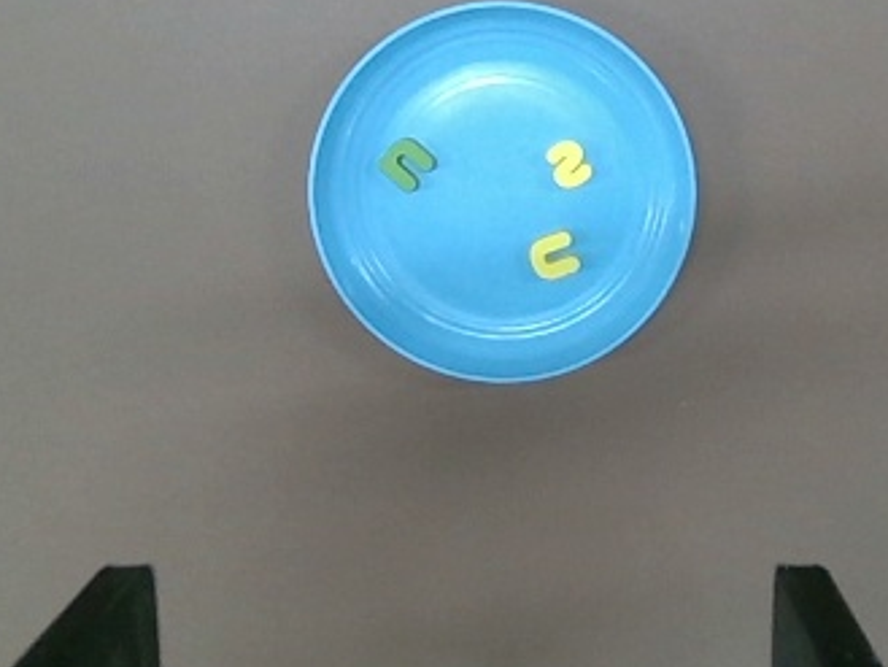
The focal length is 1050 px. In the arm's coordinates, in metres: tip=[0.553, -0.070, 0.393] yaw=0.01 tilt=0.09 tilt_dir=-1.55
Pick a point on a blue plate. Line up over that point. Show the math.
Blue plate: pixel (500, 160)
Spot straight below the gripper: (514, 178)
Error right in the picture: about -0.007 m
Error up in the picture: about 0.010 m
Picture right, in the arm's axes = (cos(yaw), sin(yaw)) = (cos(0.01), sin(0.01)) = (1.000, 0.010)
Picture up, in the arm's axes = (-sin(yaw), cos(yaw)) = (-0.010, 1.000)
Move = error right * picture right + error up * picture up = -0.007 * (1.000, 0.010) + 0.010 * (-0.010, 1.000) = (-0.007, 0.010) m
New position = tip + move = (0.553, -0.070) + (-0.007, 0.010) = (0.546, -0.060) m
Length of the move = sqrt((-0.007)^2 + 0.010^2) = 0.012 m
Lined up before moving (within 0.02 m)? 0.012 < 0.02, so yes
